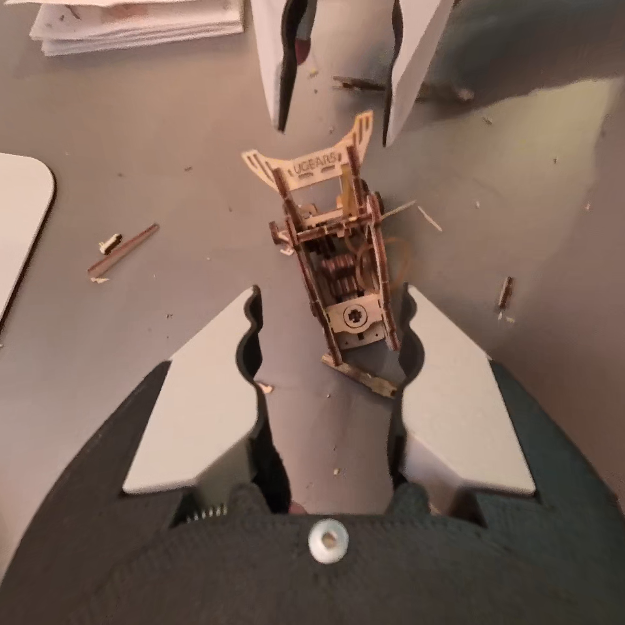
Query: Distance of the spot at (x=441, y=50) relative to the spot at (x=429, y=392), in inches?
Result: My estimate is 10.0 inches.
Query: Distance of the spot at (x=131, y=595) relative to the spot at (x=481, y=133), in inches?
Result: My estimate is 10.2 inches.
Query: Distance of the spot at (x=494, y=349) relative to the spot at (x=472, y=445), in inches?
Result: My estimate is 5.0 inches.
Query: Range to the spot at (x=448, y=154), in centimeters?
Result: 20.2 centimeters from the camera.
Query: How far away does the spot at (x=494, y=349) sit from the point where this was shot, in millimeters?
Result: It's about 172 millimeters away.
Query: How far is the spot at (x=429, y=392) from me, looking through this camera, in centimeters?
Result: It's about 7.8 centimeters away.
